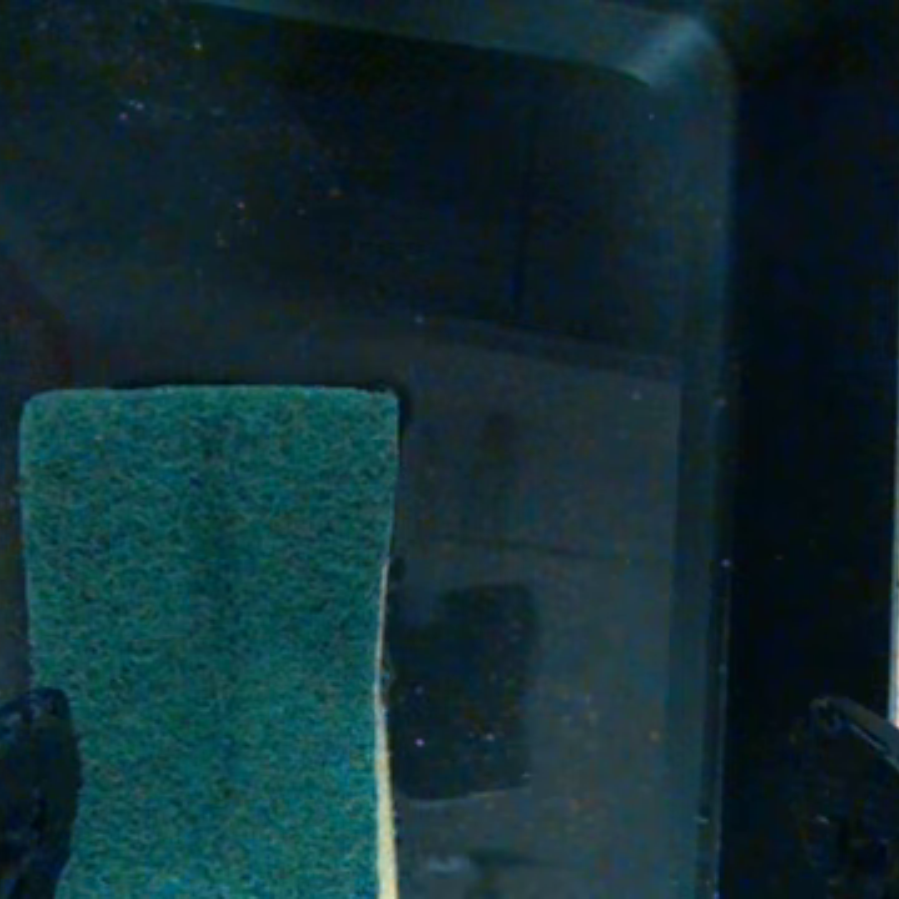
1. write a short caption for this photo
green scrub sponge on a dark, shiny surface
2. if the hand moves 60 millimetres straight ahead, does it still fall short of the green sponge seen at column 211, row 623
Reply YES or NO.
NO
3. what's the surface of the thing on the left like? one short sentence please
it has a rough, fibrous texture like a scouring pad.
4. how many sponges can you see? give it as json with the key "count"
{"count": 1}
